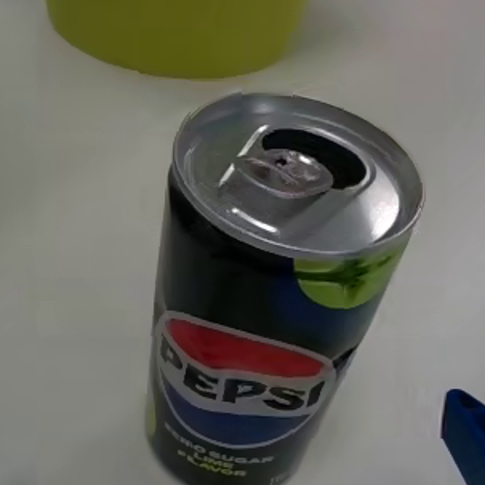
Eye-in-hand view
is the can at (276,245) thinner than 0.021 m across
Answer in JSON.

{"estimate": false}

